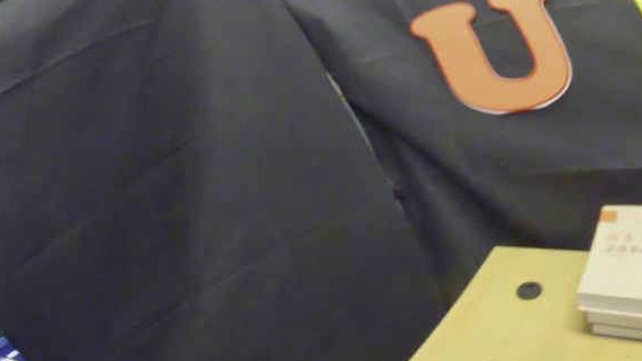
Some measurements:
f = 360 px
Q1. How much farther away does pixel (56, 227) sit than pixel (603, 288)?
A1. roughly 12 inches

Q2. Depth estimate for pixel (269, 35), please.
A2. roughly 35 inches

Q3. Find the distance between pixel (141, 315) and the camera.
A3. roughly 29 inches

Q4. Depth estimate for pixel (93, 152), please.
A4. roughly 28 inches

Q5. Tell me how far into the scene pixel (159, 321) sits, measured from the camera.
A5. roughly 30 inches

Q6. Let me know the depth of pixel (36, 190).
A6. roughly 26 inches

